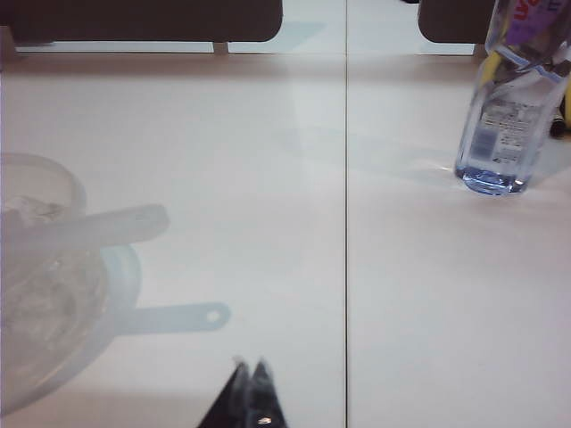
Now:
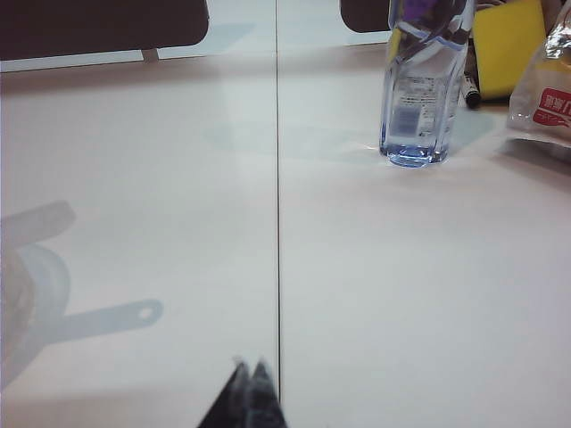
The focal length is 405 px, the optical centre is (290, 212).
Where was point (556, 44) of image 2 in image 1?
out of view
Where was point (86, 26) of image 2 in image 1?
[164, 15]
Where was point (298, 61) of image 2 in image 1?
[369, 66]
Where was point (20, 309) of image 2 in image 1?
[94, 296]
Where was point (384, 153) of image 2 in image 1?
[460, 176]
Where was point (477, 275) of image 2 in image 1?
[558, 323]
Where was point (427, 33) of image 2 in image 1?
[528, 61]
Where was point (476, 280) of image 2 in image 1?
[557, 329]
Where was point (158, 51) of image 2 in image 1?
[228, 44]
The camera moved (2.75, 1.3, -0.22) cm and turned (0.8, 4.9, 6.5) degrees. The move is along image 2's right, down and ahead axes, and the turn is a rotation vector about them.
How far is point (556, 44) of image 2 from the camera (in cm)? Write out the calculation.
Match in image 1: out of view, so can't triangulate
Depth by eye ≈ 33.9 cm
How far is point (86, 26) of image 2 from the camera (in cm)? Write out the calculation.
Match in image 1: (164, 15)
Lens distortion: small
With the camera's turn undone = (164, 15) rotated by (-0.8, -4.9, -6.5) degrees = (104, 33)
Shift in x = 104 − 86 = 18 px
Pixels from centre = 104 − 290 = -186 px
Depth = (focal length × move right − pixels from centre × move ahead) / shift = (405 × 2.75 − (-186) × (-0.22)) / 18 = (1113.75 − 40.92) / 18 = 1072.83 / 18 = 59.6 cm
